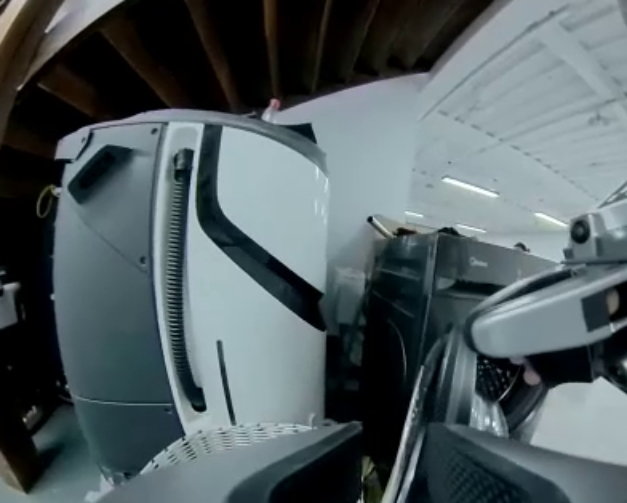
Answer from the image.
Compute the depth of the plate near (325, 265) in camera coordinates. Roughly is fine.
No plate in view, so I can't say.
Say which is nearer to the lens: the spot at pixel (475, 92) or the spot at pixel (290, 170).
That would be the spot at pixel (290, 170).
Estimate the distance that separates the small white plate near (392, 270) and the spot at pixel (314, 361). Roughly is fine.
No small white plate in view, so I can't say.
